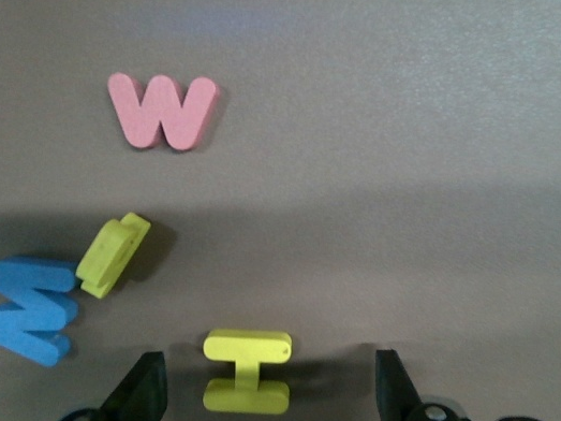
Q: distance from camera to the small yellow letter located at <113, 253>, in mm? Answer in JSON.
A: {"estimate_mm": 134}
Q: Judging from the image, how far is pixel <449, 237> from the small yellow letter located at <113, 253>, in mm? Answer in JSON.
A: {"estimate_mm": 115}
Q: How far apart are pixel <487, 132> and pixel <400, 151> in real space, point to point, in mm? Answer in JSON.
A: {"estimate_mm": 31}
Q: What depth would a depth sensor at the camera report for pixel <105, 173>, in mm? Answer in JSON.
A: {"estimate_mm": 152}
Q: Looking at this photo, what's the depth of pixel <510, 369>, in mm? Answer in JSON.
A: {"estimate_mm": 153}
Q: In three-dimensional space, how far apart are pixel <510, 369> and pixel <425, 93>, in mm? Answer in JSON.
A: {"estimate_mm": 108}
Q: Range to pixel <449, 237>, in mm? Answer in JSON.
A: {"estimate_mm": 148}
Q: Taking 94 millimetres as the threshold, is pixel <487, 132> beyond it from the camera? Answer in JSON.
A: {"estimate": true}
